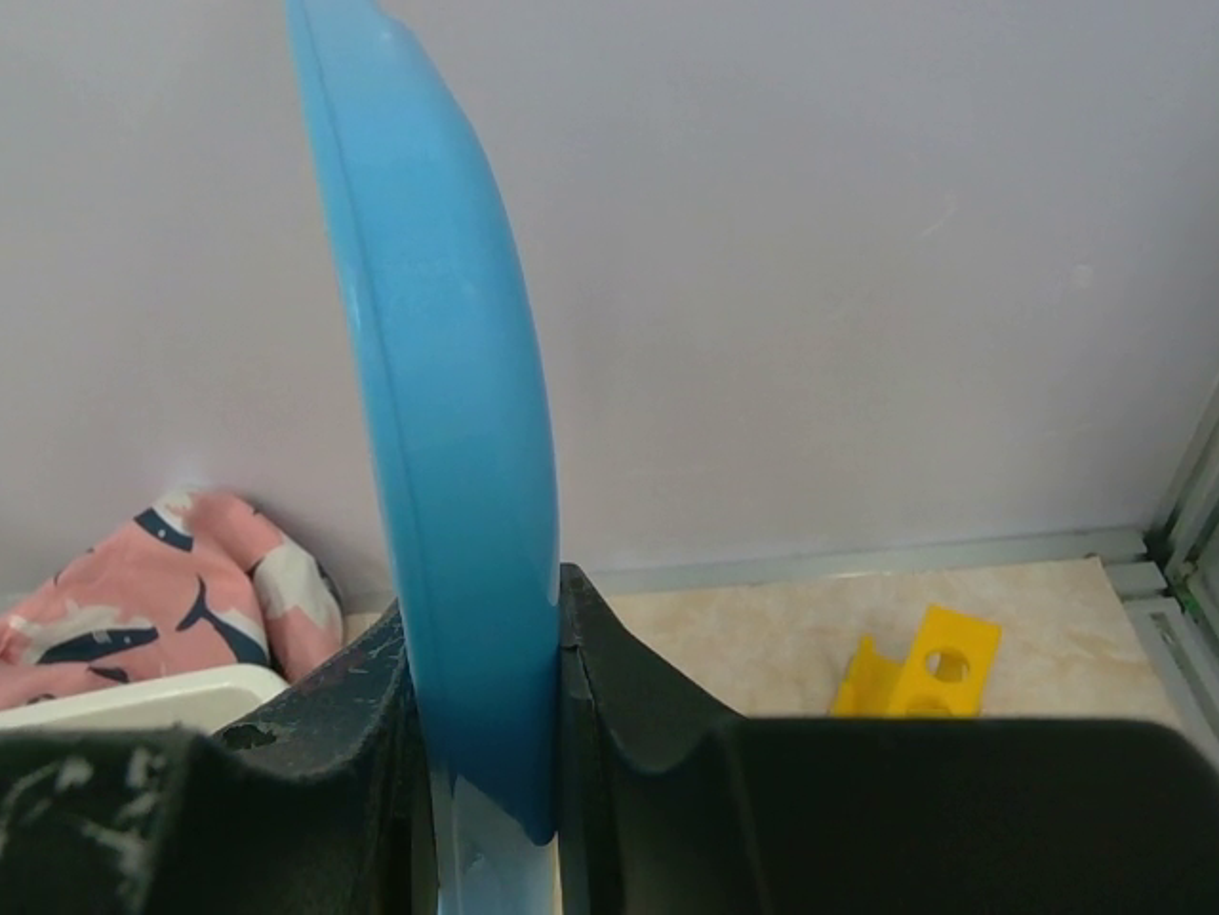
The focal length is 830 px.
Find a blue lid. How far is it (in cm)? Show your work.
Location: (425, 256)
Edges: (370, 430), (542, 397)
Apparent size = √((542 - 370)² + (430 - 397)²) = 175 px
True size ≈ 1.9 cm
Depth = focal length · true size / apparent size = 830 · 1.9 / 175 = 9.0 cm
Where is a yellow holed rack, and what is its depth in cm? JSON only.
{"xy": [930, 687], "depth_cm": 43.1}
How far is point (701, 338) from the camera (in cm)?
49.6
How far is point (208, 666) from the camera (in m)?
0.59
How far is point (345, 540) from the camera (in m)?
0.65
